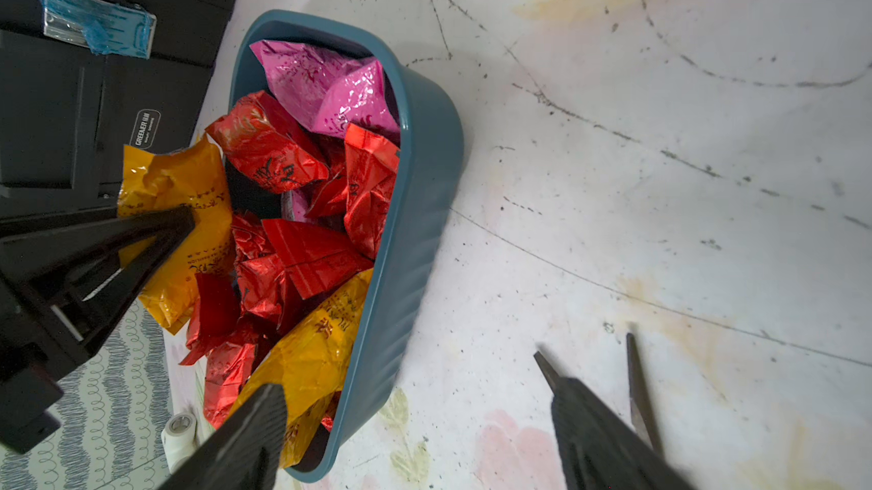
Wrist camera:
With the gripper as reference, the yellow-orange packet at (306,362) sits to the left.
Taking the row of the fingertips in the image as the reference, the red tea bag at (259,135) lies above it.
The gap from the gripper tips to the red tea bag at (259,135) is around 16.3 cm.
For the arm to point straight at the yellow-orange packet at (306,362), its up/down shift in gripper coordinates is 5.7 cm down.
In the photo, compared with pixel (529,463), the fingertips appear higher.
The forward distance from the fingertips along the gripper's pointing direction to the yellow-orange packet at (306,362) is 6.0 cm.
